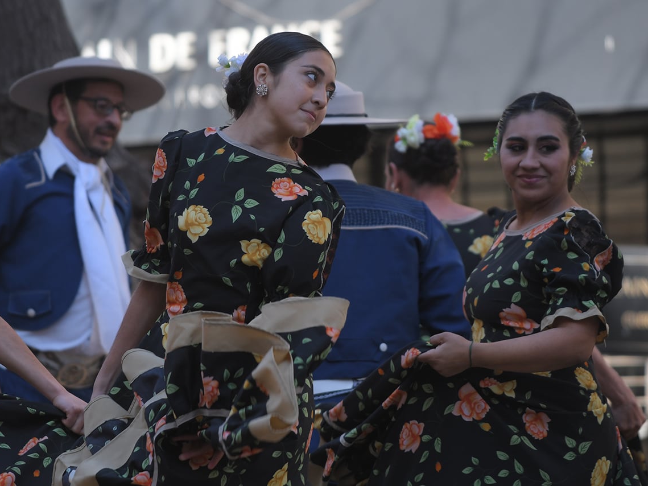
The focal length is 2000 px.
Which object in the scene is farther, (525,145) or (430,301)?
(430,301)

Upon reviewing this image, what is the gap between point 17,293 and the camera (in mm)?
7588

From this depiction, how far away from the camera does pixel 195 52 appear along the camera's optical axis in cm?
1753

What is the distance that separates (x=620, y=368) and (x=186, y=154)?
1357 cm

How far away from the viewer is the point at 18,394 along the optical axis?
7.37m

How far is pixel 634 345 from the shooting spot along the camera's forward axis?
14050 mm

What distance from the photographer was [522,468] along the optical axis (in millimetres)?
5013

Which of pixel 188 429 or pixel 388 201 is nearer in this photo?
pixel 188 429

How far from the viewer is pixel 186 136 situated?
15.2 ft

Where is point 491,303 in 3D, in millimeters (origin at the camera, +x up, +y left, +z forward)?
(-157, -438, 5212)

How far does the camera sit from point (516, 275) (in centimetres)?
512

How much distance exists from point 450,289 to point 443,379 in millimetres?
1256

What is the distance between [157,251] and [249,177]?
412 mm

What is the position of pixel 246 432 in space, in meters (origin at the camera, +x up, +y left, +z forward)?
(-0.37, 0.15, 3.84)

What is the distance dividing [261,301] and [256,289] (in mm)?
39

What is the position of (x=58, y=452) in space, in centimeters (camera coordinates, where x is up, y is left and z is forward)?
(-53, 68, 510)

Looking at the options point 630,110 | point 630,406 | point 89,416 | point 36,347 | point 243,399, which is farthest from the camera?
point 630,110

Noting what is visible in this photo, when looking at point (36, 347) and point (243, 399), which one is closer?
point (243, 399)

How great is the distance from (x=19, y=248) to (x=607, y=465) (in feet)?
10.5

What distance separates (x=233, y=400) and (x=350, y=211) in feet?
8.27

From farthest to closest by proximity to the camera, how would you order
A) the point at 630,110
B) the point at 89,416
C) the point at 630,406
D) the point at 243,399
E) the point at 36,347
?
1. the point at 630,110
2. the point at 36,347
3. the point at 630,406
4. the point at 89,416
5. the point at 243,399

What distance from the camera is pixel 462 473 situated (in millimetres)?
5067

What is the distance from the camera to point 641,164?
677 inches
